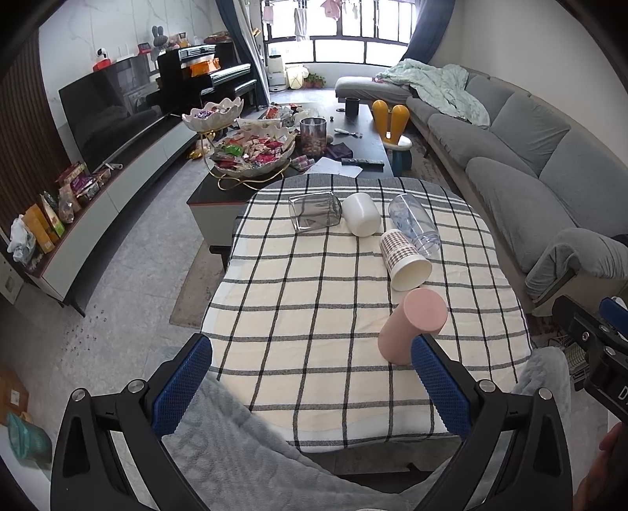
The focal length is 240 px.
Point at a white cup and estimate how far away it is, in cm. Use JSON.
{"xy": [360, 213], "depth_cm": 42.8}
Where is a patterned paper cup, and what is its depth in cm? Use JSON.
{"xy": [408, 268], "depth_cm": 35.2}
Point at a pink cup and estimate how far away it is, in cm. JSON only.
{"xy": [422, 313], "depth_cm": 24.8}
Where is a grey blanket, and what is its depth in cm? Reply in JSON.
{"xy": [234, 462], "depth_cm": 20.3}
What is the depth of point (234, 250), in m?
0.459
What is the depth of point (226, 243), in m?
0.866
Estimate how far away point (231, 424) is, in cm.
24.4
